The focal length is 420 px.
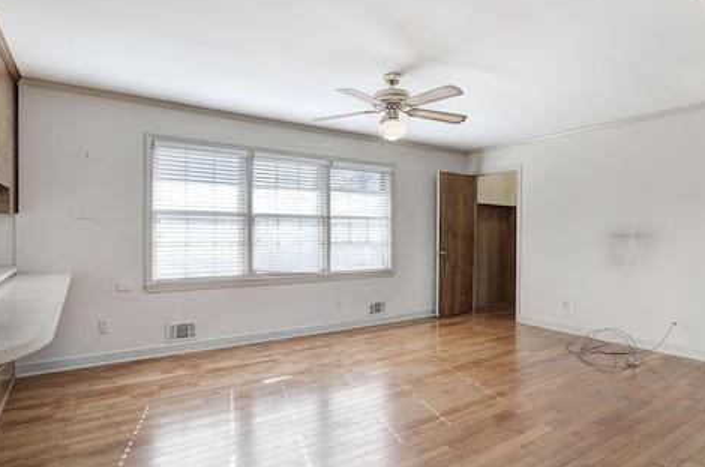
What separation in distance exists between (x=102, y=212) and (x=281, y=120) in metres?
2.05

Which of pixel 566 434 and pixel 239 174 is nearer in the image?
pixel 566 434

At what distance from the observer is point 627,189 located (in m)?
4.62

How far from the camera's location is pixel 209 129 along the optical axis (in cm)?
436

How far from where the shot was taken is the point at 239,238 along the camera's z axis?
4.55 meters

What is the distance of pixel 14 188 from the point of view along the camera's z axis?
3412 mm

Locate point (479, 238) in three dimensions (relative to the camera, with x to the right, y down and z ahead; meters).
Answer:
(2.11, 0.08, 6.98)

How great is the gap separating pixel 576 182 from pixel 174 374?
486 centimetres

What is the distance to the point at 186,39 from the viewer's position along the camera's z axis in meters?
2.79

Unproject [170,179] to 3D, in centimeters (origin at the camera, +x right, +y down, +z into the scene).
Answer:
(-181, -53, 415)

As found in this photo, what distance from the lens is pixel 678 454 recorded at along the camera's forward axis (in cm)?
237

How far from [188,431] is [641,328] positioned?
4.56 meters

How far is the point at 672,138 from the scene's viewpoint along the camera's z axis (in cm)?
425

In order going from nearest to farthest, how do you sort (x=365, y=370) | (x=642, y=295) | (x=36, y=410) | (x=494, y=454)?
(x=494, y=454) < (x=36, y=410) < (x=365, y=370) < (x=642, y=295)

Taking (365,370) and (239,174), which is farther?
(239,174)

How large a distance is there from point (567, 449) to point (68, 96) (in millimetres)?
4664

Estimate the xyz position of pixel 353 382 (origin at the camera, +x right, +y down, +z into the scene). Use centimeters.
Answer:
(1, 123, 345)

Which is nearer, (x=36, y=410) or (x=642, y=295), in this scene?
(x=36, y=410)

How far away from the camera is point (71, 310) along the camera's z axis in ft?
12.1

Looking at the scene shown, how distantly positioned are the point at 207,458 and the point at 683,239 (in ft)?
15.3

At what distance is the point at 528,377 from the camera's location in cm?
358

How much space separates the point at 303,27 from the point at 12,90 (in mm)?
2578

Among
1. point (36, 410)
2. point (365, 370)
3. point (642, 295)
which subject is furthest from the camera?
point (642, 295)
